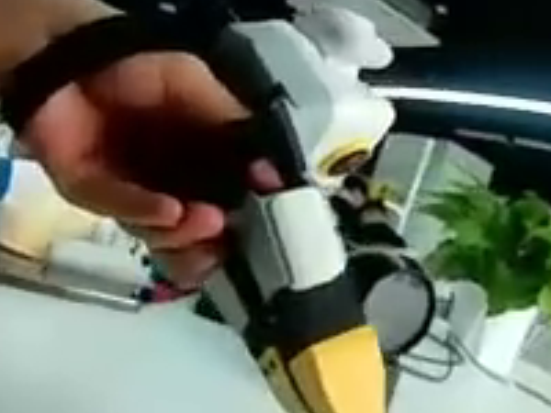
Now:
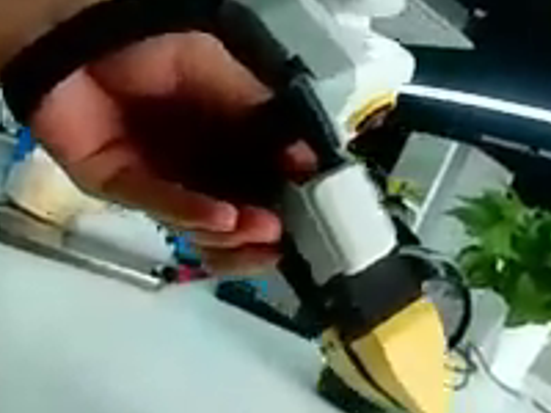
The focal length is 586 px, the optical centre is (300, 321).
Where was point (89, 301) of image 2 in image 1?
[70, 327]
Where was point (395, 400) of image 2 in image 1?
moved
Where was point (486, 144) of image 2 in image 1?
[463, 138]
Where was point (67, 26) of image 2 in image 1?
moved
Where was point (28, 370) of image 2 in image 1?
[14, 393]
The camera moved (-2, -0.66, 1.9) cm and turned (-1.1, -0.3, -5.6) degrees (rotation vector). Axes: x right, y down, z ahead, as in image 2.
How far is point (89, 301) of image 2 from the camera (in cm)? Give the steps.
Match in image 1: (70, 327)
Lens distortion: too large to triangulate
Depth by eye ≈ 41.7 cm
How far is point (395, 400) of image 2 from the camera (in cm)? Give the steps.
Match in image 1: it moved, so can't triangulate
Depth by eye ≈ 21.0 cm
